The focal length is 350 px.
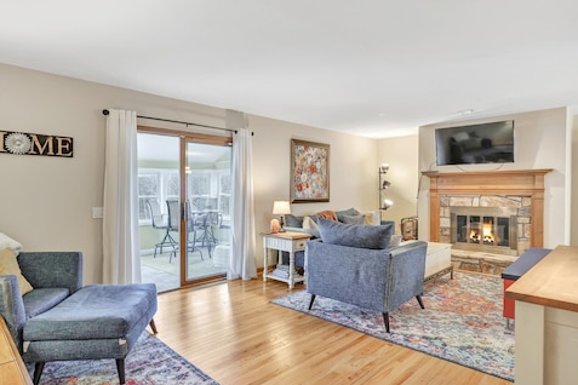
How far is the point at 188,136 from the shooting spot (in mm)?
4377

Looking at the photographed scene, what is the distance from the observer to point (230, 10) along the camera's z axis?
7.41 ft

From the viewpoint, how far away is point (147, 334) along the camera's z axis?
2.89 m

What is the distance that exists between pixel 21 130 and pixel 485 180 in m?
6.06

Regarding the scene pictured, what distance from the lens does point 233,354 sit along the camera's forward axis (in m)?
2.59

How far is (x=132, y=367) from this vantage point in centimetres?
234

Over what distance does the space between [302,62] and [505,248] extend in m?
4.51

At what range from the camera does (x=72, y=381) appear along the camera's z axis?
2.15 meters

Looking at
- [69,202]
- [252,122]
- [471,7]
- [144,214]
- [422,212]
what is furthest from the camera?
[422,212]

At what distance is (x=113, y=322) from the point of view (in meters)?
2.06

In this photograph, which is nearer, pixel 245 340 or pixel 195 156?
pixel 245 340

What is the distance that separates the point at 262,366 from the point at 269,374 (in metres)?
0.13

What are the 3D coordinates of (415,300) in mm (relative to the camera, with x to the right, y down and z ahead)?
(1403, 1222, 3896)

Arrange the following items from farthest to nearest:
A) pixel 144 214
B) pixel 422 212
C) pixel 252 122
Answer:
pixel 422 212
pixel 252 122
pixel 144 214

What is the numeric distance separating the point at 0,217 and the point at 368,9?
343 centimetres

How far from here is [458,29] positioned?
261 cm

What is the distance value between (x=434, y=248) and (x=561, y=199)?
2.06m

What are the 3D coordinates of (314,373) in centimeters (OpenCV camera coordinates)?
(17, 124, 232)

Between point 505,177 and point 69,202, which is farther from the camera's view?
point 505,177

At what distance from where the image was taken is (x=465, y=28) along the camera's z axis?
8.52ft

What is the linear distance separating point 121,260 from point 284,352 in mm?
2064

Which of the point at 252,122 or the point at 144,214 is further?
the point at 252,122

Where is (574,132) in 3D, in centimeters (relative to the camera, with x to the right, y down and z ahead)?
(430, -89, 552)
